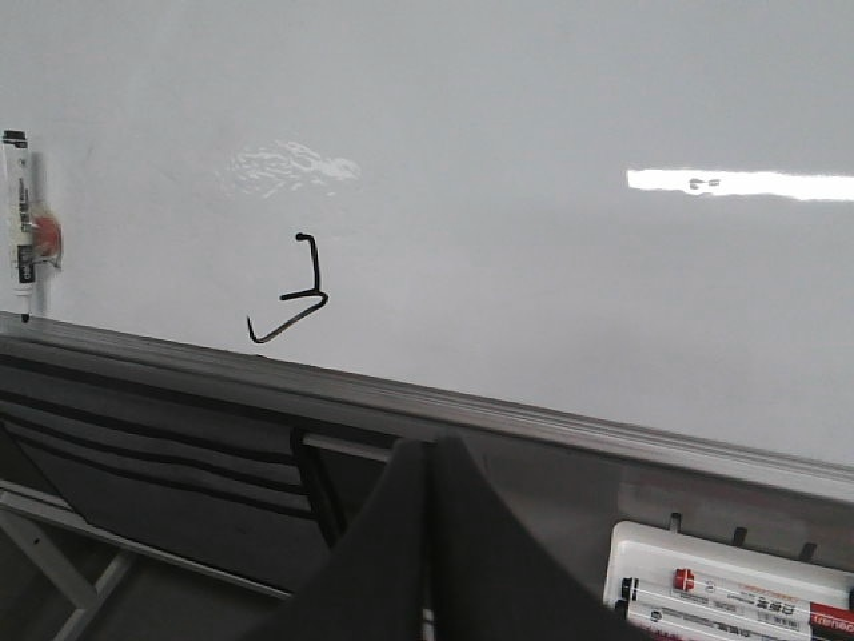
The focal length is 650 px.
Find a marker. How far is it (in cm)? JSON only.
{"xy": [16, 154], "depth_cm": 46.1}
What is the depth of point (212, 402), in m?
0.55
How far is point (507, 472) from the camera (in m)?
0.47
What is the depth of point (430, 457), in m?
0.10
